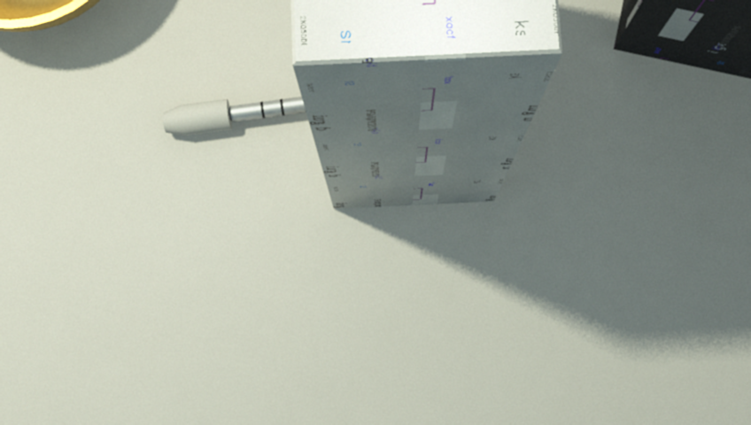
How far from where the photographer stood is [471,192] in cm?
38.3

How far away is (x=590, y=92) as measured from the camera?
16.10 inches

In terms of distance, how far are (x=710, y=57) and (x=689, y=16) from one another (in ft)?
0.120

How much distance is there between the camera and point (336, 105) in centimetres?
27.1

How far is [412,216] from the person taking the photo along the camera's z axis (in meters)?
0.401

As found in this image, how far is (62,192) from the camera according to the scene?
0.405 m

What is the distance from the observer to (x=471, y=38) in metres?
0.239

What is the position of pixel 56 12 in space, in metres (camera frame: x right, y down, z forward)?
(-0.117, -0.073, 0.385)

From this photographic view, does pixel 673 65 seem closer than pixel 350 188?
No

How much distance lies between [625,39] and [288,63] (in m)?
0.130

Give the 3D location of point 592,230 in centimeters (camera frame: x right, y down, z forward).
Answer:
(8.2, 0.7, 39.9)

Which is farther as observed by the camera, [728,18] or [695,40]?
[695,40]

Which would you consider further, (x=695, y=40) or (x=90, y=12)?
(x=90, y=12)

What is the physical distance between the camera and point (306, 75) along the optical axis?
0.246m

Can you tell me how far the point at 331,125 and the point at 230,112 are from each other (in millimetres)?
121

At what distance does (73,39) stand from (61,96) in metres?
0.024

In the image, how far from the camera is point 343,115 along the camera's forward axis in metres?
0.279
